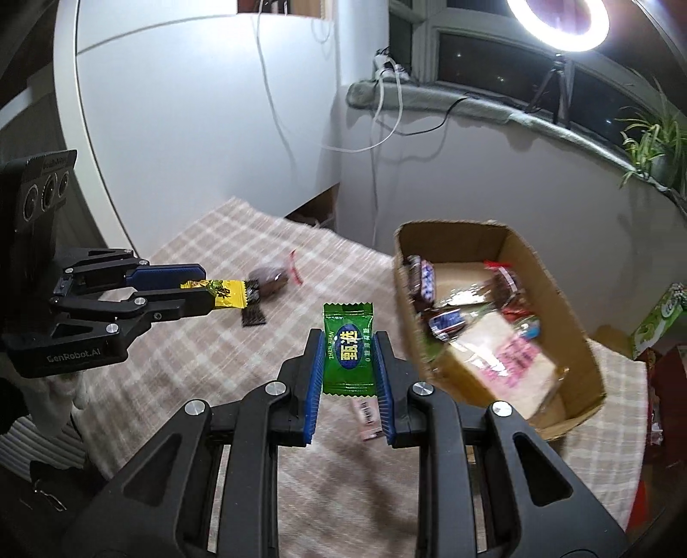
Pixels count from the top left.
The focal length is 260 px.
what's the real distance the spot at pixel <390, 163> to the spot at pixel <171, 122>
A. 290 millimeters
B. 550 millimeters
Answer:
B. 550 millimeters
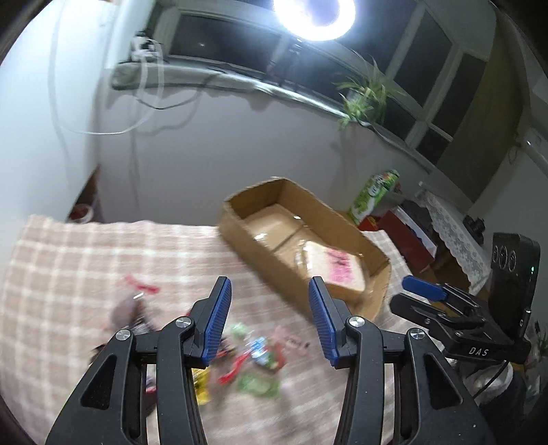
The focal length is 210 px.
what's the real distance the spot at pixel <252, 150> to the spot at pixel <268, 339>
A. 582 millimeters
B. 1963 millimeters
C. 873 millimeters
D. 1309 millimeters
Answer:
A. 582 millimeters
